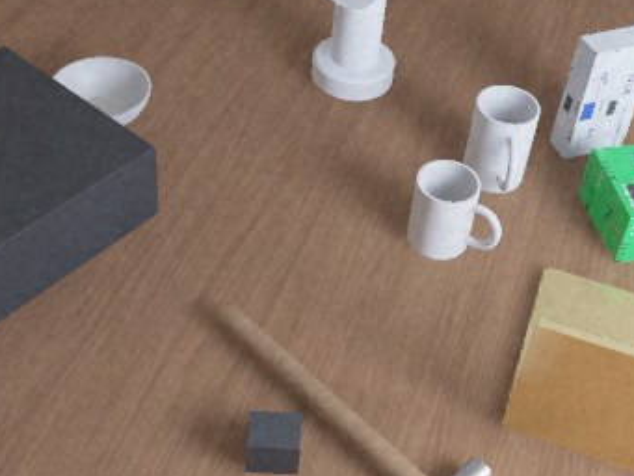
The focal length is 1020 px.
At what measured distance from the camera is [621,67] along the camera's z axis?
116.4 cm

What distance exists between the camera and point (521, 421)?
95.2 centimetres

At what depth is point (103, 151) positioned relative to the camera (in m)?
1.059

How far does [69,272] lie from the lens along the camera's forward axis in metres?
1.070

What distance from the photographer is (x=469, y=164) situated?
1.195 meters

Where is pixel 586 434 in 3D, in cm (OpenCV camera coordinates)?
(24.2, 17.6, 92.6)

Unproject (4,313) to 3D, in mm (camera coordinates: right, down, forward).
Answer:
(-304, 72, 1023)

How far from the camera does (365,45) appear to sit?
4.133ft

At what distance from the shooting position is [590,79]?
3.796 ft

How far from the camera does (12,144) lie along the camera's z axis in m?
1.057

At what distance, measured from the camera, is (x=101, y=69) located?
126.0cm
